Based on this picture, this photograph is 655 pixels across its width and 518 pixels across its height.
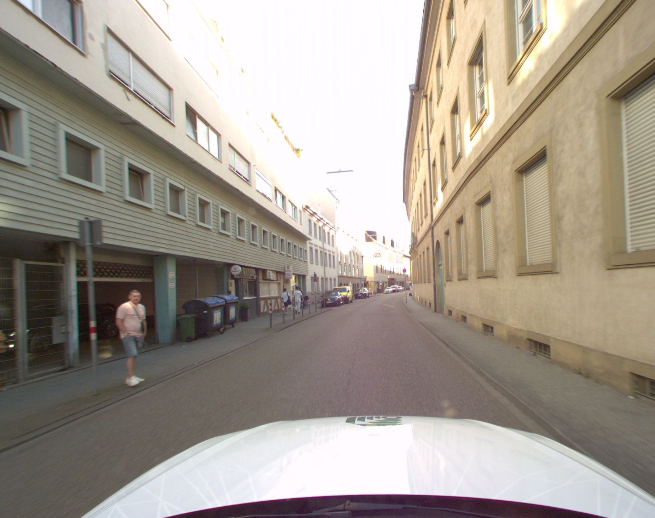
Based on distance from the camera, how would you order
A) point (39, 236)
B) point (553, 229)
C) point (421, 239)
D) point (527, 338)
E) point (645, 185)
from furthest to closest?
point (421, 239)
point (39, 236)
point (527, 338)
point (553, 229)
point (645, 185)

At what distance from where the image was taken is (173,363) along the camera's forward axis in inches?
330

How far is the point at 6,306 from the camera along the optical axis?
7603 millimetres

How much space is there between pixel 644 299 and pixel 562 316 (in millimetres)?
1774

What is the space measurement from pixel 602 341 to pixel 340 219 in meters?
47.2

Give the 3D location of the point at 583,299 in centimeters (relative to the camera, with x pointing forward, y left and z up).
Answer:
(477, -391, -59)

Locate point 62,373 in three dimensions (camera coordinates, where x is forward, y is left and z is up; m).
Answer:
(8.27, 5.83, -2.54)

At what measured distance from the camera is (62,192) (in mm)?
8601

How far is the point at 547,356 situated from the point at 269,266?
18.7 m

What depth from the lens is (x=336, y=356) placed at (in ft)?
25.0

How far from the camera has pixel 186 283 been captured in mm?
17634

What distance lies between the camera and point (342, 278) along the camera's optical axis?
171 feet

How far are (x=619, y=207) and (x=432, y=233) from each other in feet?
51.1

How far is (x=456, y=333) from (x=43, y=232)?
1017 centimetres

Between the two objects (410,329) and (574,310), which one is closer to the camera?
(574,310)

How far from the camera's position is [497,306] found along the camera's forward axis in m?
8.27

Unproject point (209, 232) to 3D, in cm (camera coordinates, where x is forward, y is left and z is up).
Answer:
(1518, 479, 104)

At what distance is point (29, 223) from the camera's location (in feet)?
25.5

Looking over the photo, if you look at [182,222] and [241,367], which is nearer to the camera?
[241,367]

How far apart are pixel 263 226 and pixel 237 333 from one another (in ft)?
32.4

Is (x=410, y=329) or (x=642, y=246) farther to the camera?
(x=410, y=329)

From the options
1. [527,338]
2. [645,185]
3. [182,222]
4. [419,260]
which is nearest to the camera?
[645,185]

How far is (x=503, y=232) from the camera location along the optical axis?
780cm
